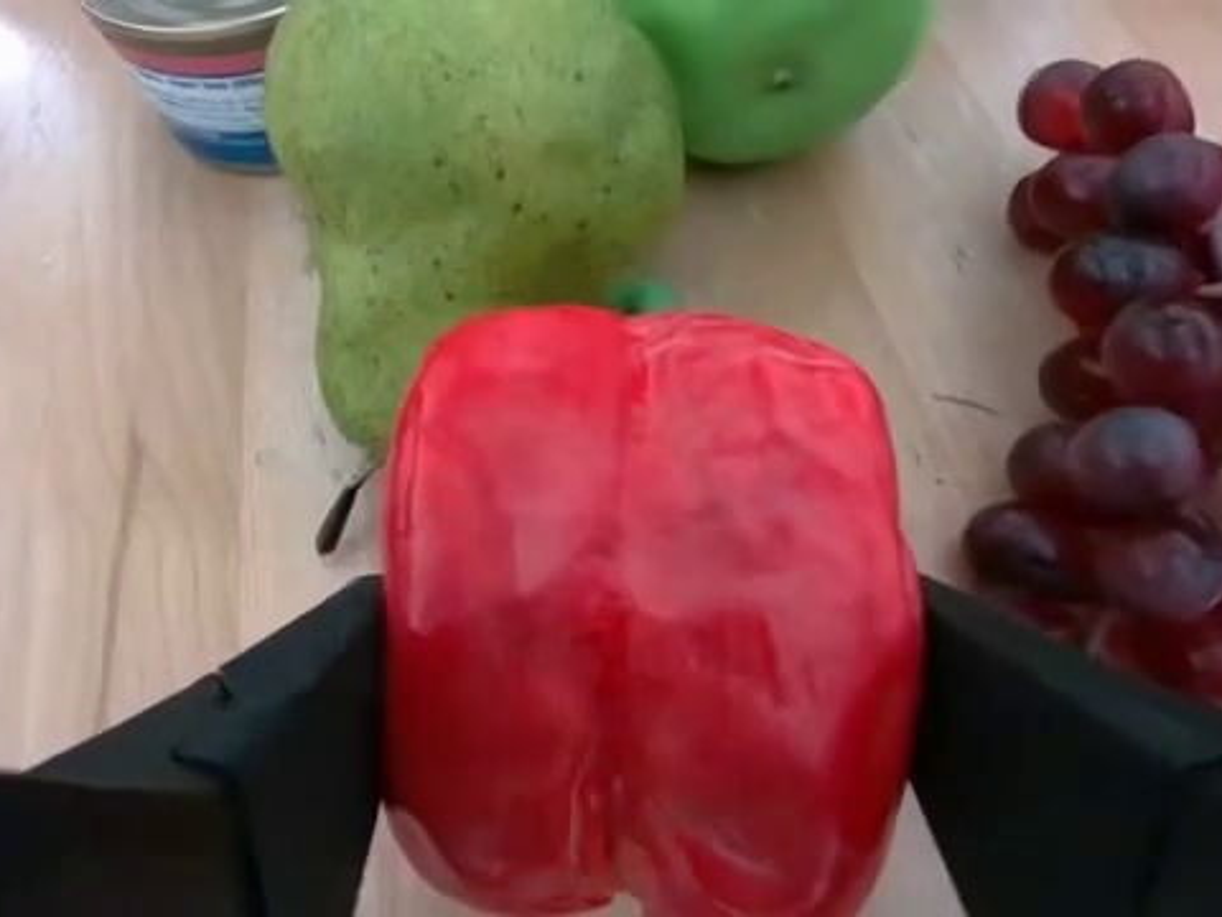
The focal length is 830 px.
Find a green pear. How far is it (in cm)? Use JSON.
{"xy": [474, 154], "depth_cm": 13.3}
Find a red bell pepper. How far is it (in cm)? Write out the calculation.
Location: (645, 599)
Endpoints: (388, 611), (920, 611)
Size in pixels = 920 − 388 = 532 px
Real size ≈ 5.7 cm
Distance from the camera = focal length × real size ÷ size in pixels = 830 × 5.7 ÷ 532 = 8.9 cm
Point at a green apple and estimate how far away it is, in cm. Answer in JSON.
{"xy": [770, 62], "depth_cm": 15.8}
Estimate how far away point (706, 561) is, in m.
0.087
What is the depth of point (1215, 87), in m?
0.202
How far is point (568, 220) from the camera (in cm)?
14.1
